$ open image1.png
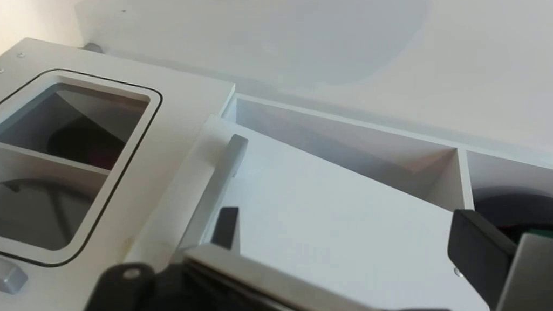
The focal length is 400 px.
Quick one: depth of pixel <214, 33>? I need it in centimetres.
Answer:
46.7cm
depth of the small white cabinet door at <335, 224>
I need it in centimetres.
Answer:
28.3cm
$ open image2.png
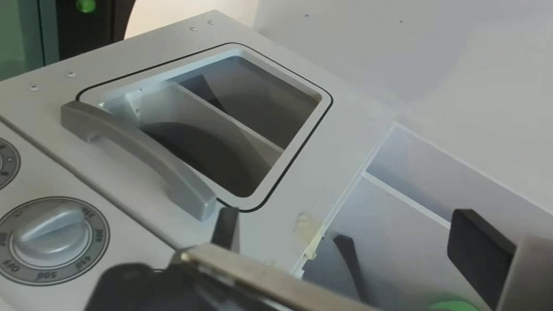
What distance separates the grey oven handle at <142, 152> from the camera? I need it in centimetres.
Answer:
24.5cm
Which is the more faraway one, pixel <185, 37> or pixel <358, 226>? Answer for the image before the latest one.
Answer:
pixel <185, 37>
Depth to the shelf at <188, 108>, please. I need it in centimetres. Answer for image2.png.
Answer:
37.5cm
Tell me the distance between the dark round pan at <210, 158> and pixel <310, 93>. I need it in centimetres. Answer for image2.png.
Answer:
14.2cm
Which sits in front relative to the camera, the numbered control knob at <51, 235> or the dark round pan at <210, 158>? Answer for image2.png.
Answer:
the numbered control knob
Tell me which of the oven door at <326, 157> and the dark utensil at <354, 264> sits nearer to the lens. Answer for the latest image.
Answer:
the oven door
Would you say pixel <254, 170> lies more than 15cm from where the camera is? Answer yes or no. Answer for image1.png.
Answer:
yes
